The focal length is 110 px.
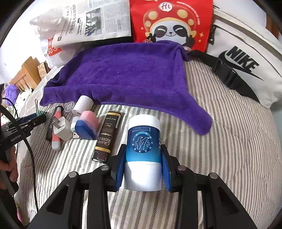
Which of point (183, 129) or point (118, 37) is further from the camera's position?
point (118, 37)

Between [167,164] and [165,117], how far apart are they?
8.7cm

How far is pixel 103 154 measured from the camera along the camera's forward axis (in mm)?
125

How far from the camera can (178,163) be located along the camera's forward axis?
82 mm

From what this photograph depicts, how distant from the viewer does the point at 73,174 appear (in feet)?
0.199

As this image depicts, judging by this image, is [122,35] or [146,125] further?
[122,35]

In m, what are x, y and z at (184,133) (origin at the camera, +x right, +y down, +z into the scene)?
(0.057, 0.019, 0.142)

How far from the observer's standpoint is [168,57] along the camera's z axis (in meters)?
0.245

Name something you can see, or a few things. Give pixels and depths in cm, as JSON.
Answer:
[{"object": "striped bed", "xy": [220, 141], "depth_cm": 13.0}]

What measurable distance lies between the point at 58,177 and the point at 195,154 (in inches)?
8.15

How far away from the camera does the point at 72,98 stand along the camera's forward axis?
18.0 cm

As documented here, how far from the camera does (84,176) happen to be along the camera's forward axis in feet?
0.218

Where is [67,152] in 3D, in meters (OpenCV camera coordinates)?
(-0.120, 0.052, 0.136)

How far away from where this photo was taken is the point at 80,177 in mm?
64

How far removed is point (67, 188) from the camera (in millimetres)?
48

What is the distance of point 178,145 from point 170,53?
0.773 ft

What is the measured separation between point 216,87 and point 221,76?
46 mm

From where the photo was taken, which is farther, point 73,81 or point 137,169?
point 73,81
